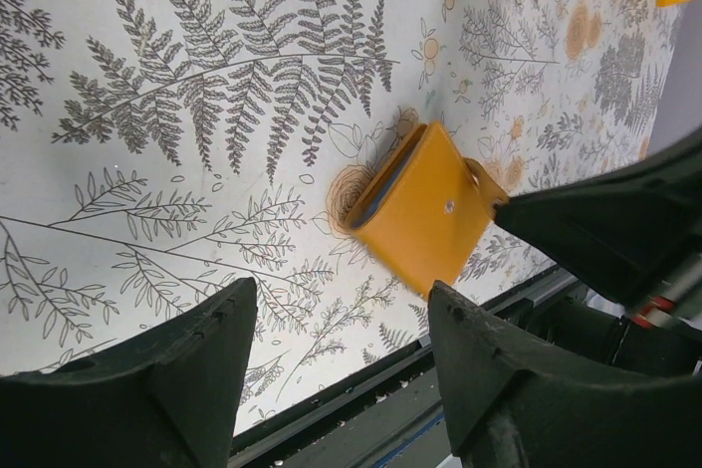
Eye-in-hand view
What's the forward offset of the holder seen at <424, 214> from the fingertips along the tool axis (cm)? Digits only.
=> 8
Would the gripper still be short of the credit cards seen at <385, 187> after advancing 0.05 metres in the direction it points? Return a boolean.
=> true
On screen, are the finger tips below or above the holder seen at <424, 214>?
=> below
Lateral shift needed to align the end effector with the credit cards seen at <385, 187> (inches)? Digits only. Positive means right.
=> 1
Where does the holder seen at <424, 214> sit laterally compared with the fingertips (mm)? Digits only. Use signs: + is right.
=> 47
